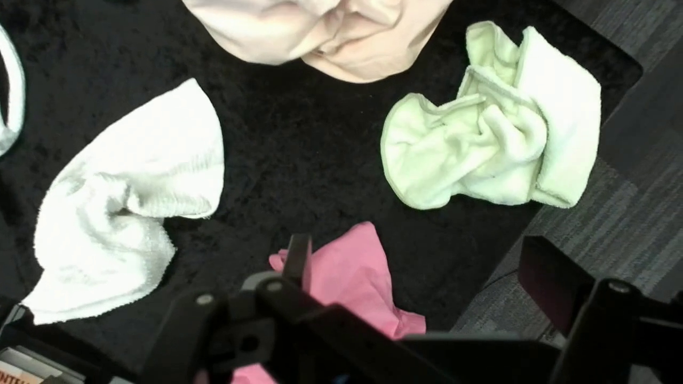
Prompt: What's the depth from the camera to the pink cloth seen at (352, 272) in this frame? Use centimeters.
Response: Maybe 39.1 centimeters.

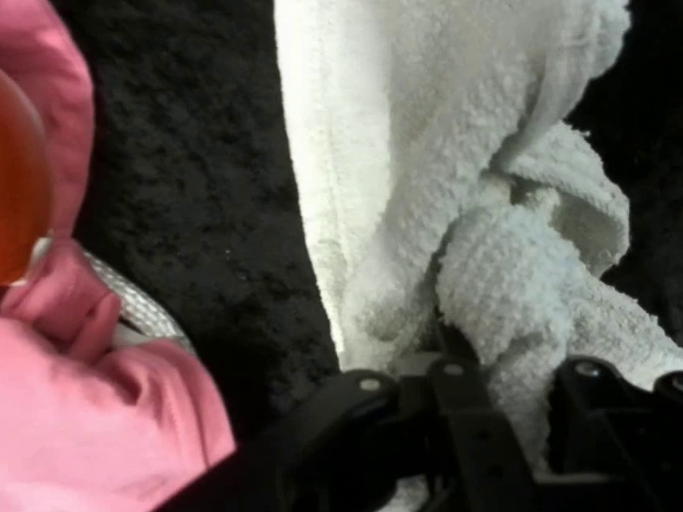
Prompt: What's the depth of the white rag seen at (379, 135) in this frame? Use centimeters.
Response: Maybe 18.2 centimeters.

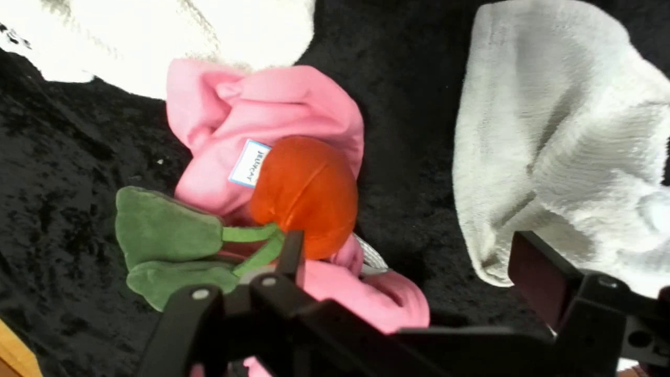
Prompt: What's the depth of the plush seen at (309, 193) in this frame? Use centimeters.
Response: Maybe 22.7 centimeters.

